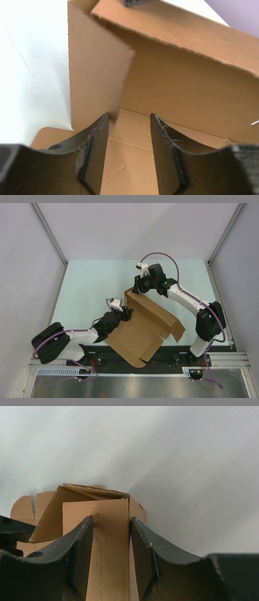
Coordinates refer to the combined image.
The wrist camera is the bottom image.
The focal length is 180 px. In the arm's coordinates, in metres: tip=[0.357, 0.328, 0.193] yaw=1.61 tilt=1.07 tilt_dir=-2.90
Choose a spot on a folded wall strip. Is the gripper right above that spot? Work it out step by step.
Folded wall strip: pixel (107, 545)
Going straight down, the gripper lands at: (112, 518)
Error right in the image ≈ -0.005 m
Error up in the image ≈ -0.022 m
Image right, in the arm's axes = (cos(yaw), sin(yaw)) = (cos(1.61), sin(1.61)) = (-0.039, 0.999)
Image up, in the arm's axes = (-sin(yaw), cos(yaw)) = (-0.999, -0.039)
Move = error right * image right + error up * image up = -0.005 * (-0.039, 0.999) + (-0.022) * (-0.999, -0.039) = (0.022, -0.004) m
New position = tip + move = (0.357, 0.328) + (0.022, -0.004) = (0.379, 0.324) m
Distance to move = sqrt(0.022^2 + (-0.004)^2) = 0.022 m
Lined up (within 0.02 m)? 0.022 >= 0.02, so no
